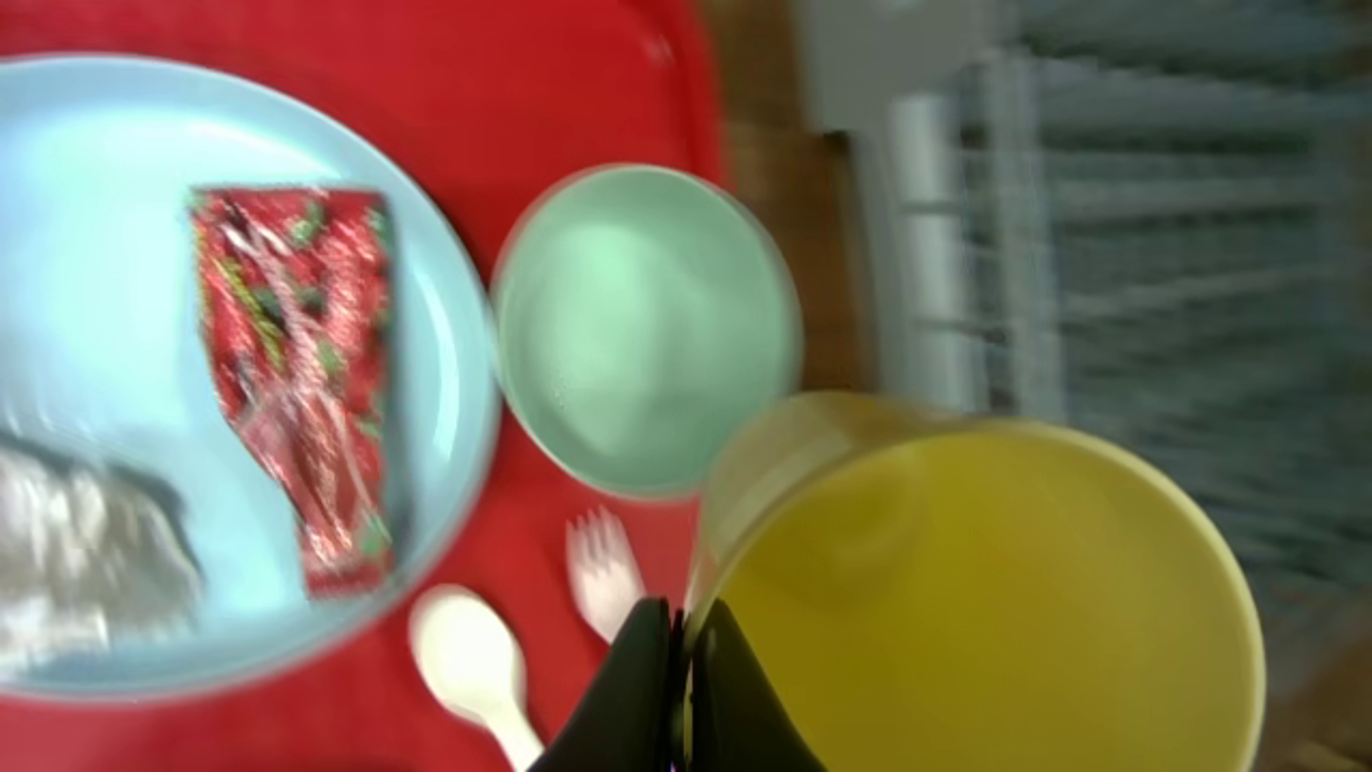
Comparing the yellow-green cup with the white fork, the nearer to the camera is the yellow-green cup.
Comparing how far the white spoon and the light green bowl are from the camera, the nearer is the white spoon.
From the pale blue plate at (86,258) to the light green bowl at (646,322) it is 18.6 cm.
The red tray lies at roughly 27.6 cm from the camera.
The distance from the camera to the red-and-white wrapper is 22.5 cm.
